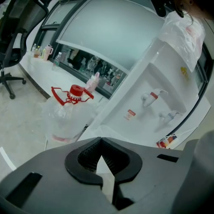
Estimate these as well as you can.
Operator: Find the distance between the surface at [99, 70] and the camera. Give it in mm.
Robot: approx. 830 mm
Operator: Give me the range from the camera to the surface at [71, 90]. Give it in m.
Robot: approx. 0.250 m
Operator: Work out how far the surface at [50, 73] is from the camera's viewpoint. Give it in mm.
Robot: approx. 499 mm
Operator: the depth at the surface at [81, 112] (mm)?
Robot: approx. 290 mm
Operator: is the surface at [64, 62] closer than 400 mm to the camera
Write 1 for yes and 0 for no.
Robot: 0
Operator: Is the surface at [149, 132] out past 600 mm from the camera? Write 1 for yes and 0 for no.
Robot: 0
